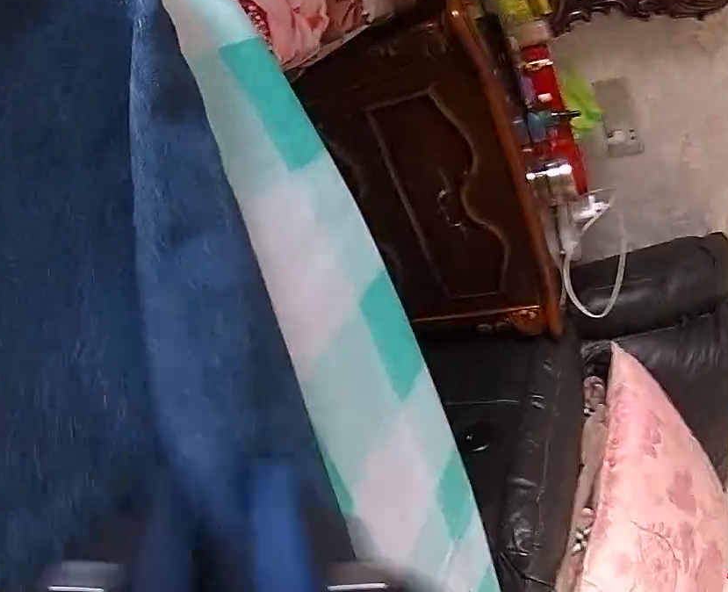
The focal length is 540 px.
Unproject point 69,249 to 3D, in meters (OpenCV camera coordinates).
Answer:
(-0.059, -0.011, 0.099)

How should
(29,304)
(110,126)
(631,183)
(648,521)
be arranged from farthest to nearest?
(631,183) → (648,521) → (110,126) → (29,304)

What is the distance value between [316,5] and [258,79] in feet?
1.40

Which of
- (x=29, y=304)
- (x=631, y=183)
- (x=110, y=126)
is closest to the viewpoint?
(x=29, y=304)

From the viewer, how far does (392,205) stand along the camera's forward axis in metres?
0.82

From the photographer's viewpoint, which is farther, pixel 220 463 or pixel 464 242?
pixel 464 242

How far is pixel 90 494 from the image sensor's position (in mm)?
91

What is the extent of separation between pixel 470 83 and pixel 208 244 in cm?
65.9

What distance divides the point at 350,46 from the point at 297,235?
2.073ft

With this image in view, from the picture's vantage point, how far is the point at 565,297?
964mm

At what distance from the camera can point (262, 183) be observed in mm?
160

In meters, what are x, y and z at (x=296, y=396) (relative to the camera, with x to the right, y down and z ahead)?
(-0.018, 0.027, 0.142)

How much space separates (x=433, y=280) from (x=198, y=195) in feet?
2.55

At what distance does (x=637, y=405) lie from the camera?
84.2 centimetres

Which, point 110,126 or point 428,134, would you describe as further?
point 428,134

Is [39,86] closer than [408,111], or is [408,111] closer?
[39,86]

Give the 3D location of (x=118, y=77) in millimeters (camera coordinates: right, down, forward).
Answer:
(-58, -56, 117)

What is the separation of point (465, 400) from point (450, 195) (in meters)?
0.32

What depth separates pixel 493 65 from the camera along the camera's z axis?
2.396 feet

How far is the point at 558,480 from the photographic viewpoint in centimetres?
69.8

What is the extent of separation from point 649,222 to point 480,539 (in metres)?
1.10

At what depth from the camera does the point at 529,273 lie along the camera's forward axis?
0.85 meters

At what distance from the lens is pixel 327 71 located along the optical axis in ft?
2.42
